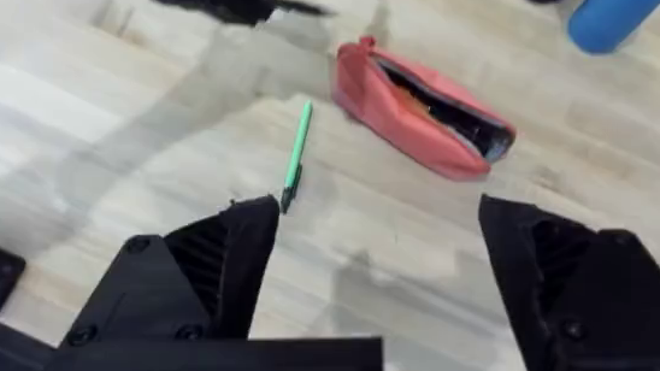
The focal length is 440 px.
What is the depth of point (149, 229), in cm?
52.7
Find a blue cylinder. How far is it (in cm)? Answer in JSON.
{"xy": [618, 6], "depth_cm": 52.0}
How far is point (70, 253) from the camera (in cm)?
51.6
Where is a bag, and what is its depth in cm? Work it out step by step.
Pixel: (423, 113)
Edges: (338, 59), (495, 160)
Apparent size = sqrt((495 - 338)^2 + (160 - 59)^2) = 187 px
True size ≈ 22.2 cm
Distance = focal length * true size / apparent size = 440 * 22.2 / 187 = 52.2 cm
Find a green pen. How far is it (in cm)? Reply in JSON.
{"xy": [294, 168], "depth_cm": 54.1}
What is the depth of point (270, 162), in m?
0.550
